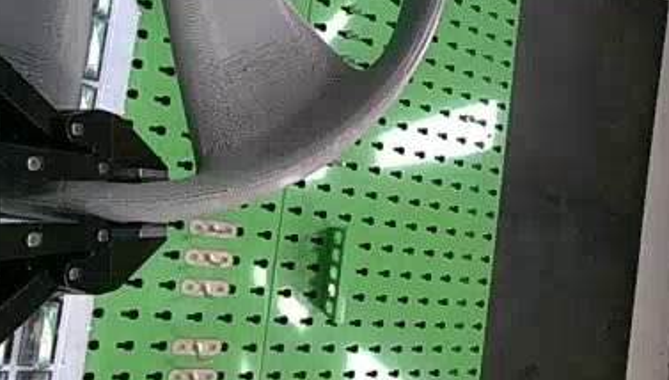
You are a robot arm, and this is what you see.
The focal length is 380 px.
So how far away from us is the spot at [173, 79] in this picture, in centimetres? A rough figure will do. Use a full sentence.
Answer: The camera sees the spot at [173, 79] at a depth of 63 cm.
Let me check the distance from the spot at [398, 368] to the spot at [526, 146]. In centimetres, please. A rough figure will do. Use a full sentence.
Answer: The distance separating the spot at [398, 368] and the spot at [526, 146] is roughly 63 cm.
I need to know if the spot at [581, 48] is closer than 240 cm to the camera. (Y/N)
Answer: Y
